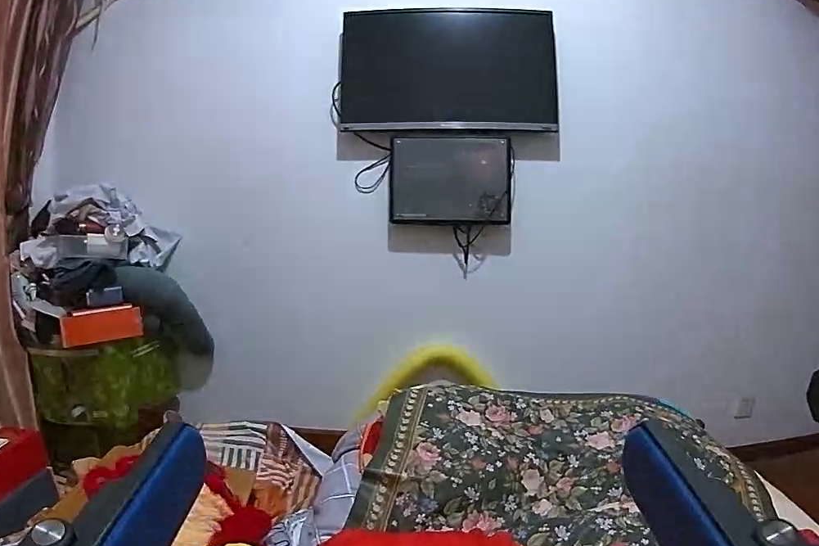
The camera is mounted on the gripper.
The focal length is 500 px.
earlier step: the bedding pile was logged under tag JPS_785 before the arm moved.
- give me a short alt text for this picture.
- a cluttered room with screens mounted on a pale wall and piles of fabric in front of a gripper.
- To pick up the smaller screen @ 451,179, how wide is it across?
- The smaller screen @ 451,179 is roughly 38 cm across.
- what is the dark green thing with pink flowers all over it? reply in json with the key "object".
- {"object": "floral fabric cover"}
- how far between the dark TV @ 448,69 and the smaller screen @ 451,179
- The straight-line distance between the dark TV @ 448,69 and the smaller screen @ 451,179 is 37 cm.
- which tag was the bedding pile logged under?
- the bedding pile was logged under tag JPS_785.
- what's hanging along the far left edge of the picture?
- a brownish curtain
